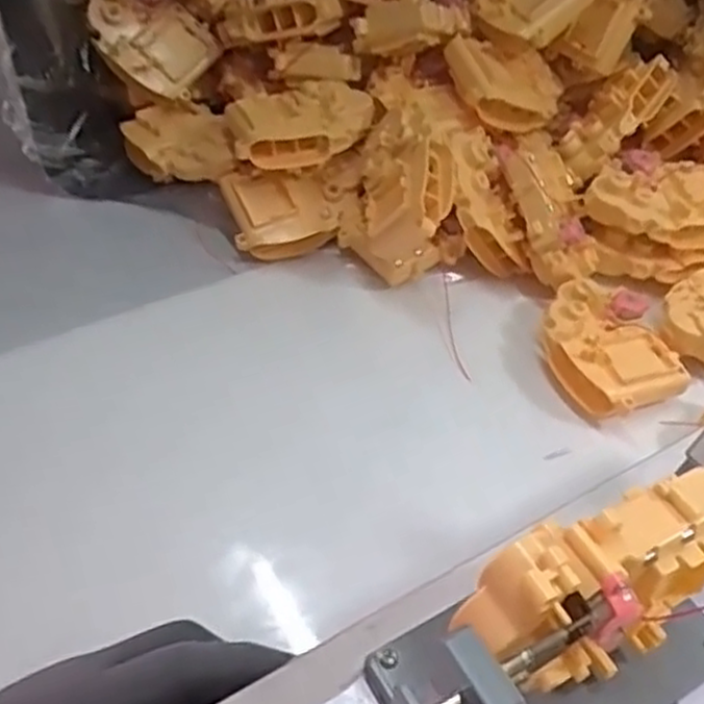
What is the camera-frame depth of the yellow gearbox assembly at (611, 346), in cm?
48.1
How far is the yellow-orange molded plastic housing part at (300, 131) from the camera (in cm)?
54.0
